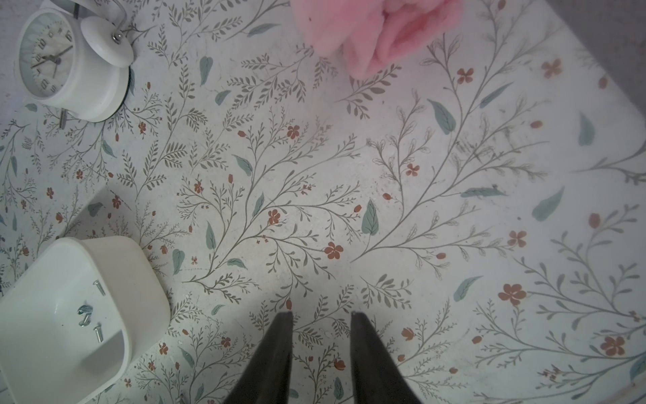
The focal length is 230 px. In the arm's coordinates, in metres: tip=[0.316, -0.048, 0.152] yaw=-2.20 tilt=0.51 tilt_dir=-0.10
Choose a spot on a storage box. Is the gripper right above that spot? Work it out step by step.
Storage box: pixel (140, 279)
Where the gripper would land: (359, 246)
Gap right in the image: about -0.261 m
Gap up in the image: about -0.051 m
Image right, in the arm's axes = (cos(yaw), sin(yaw)) = (cos(-2.20), sin(-2.20)) = (-0.589, -0.808)
Image up, in the arm's axes = (-sin(yaw), cos(yaw)) = (0.808, -0.589)
Move = gap right * image right + gap up * image up = -0.261 * (-0.589, -0.808) + (-0.051) * (0.808, -0.589) = (0.113, 0.241) m
New position = tip + move = (0.316, -0.048) + (0.113, 0.241) = (0.429, 0.193) m
Distance to move = sqrt(0.113^2 + 0.241^2) = 0.266 m
Lined up (within 0.02 m)? 0.266 >= 0.02, so no
